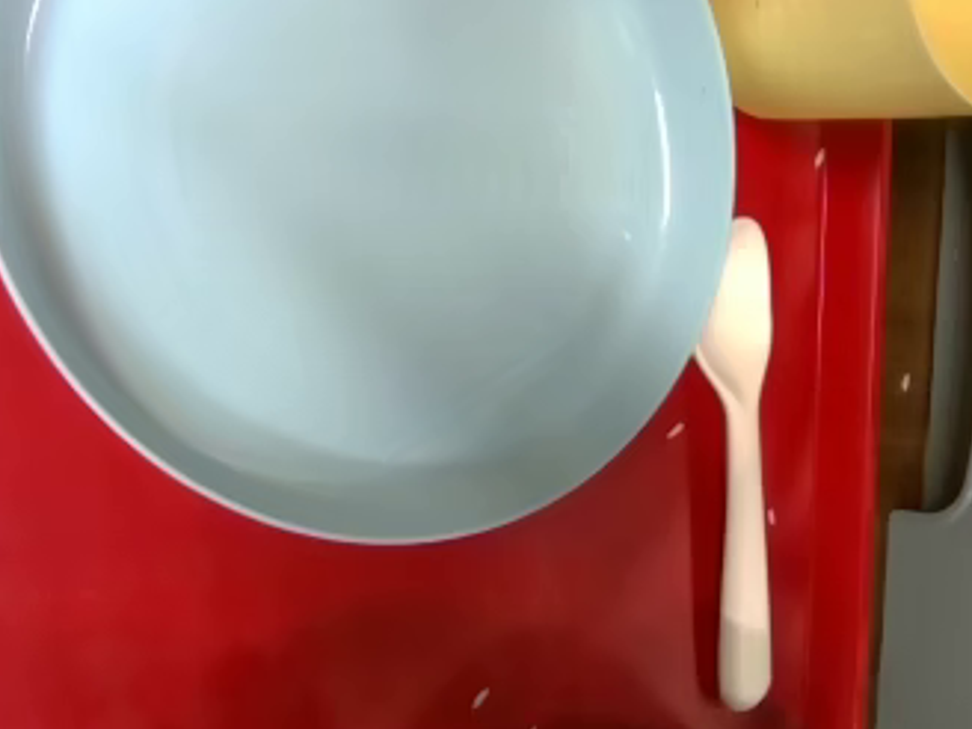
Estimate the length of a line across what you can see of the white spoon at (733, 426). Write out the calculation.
Actual span ≈ 15.4 cm
Endpoints: (731, 706), (735, 220)
Span in pixels = √((735 − 731)² + (706 − 220)²) = 486 px
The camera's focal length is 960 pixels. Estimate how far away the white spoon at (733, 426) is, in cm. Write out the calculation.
Depth = focal length × actual span ÷ span in pixels = 960 × 15.4 ÷ 486 = 30.4 cm
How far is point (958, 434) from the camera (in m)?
0.341
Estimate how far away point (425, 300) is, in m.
0.243
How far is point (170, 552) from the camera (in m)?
0.220
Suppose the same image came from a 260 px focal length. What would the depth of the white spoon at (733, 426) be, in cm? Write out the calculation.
Depth = focal length × actual span ÷ span in pixels = 260 × 15.4 ÷ 486 = 8.2 cm
